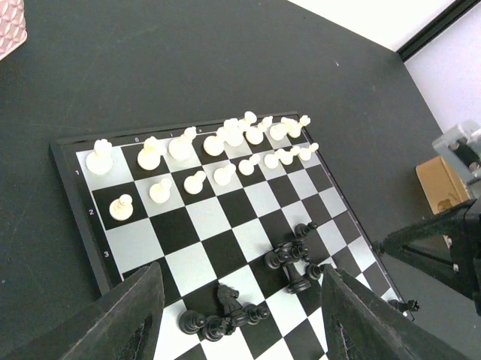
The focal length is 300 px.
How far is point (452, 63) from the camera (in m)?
0.71
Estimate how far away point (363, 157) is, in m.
0.45
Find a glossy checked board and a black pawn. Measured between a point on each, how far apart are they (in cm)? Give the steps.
Glossy checked board: pixel (209, 238), depth ≈ 23.9 cm
Black pawn: pixel (191, 322), depth ≈ 19.1 cm
Gap in the image plane ≈ 4.6 cm
Depth gap = 23.9 − 19.1 = 4.8 cm
Distance = √(gap in the image plane² + depth gap²) = √(4.6² + 4.8²) = 6.6 cm
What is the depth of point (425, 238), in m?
0.24
